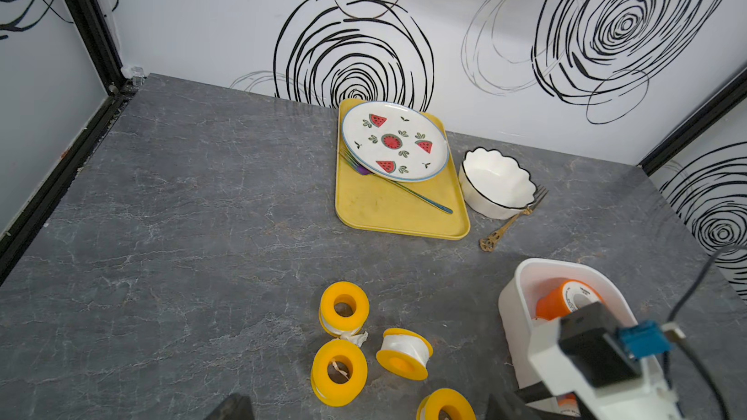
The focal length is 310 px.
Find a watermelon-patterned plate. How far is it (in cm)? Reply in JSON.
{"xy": [396, 143], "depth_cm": 57.7}
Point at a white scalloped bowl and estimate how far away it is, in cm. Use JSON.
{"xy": [497, 185], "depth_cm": 57.7}
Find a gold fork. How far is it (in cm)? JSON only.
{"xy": [488, 242], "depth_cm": 50.0}
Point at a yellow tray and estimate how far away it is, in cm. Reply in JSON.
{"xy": [372, 206], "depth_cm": 48.6}
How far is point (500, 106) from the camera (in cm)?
65.9
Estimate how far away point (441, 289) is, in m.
0.433
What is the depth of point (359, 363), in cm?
32.9
